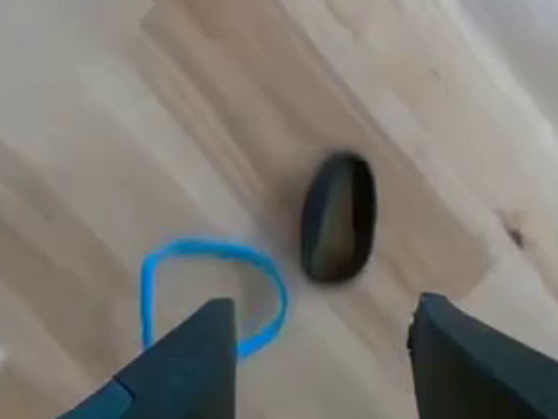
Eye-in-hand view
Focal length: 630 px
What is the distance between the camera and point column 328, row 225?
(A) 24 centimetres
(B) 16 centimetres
A
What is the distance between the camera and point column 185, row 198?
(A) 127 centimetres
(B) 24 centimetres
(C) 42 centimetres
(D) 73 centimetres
B
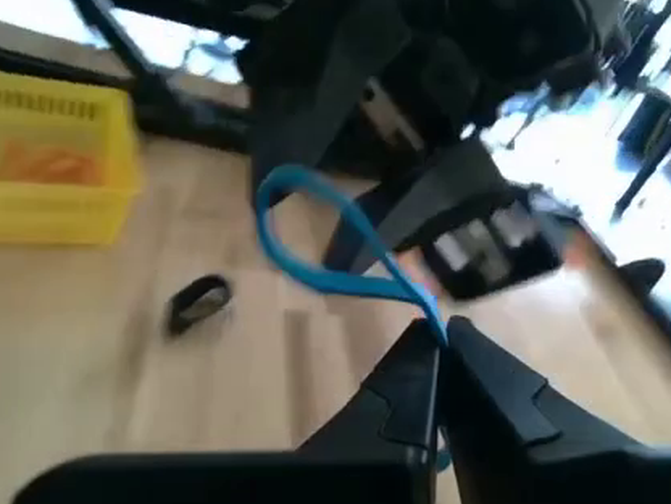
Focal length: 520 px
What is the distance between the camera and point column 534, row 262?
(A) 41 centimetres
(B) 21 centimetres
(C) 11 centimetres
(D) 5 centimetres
B
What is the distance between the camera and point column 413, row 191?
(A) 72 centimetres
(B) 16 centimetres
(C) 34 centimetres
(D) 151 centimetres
B
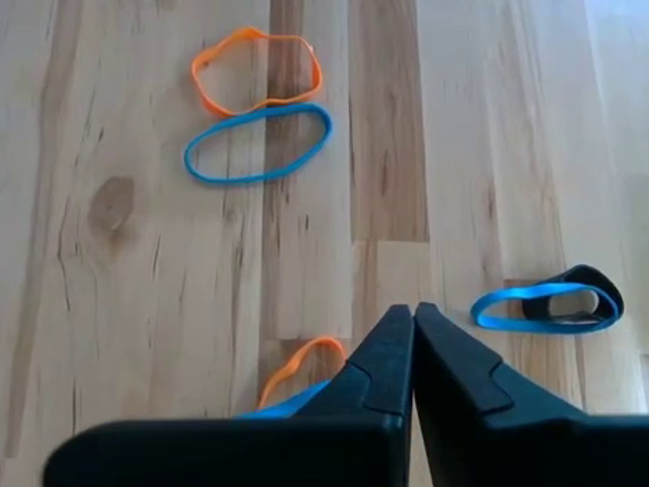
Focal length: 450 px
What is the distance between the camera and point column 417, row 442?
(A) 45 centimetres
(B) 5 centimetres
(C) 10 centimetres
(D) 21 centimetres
D
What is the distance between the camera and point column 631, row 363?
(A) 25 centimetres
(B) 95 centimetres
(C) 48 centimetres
A
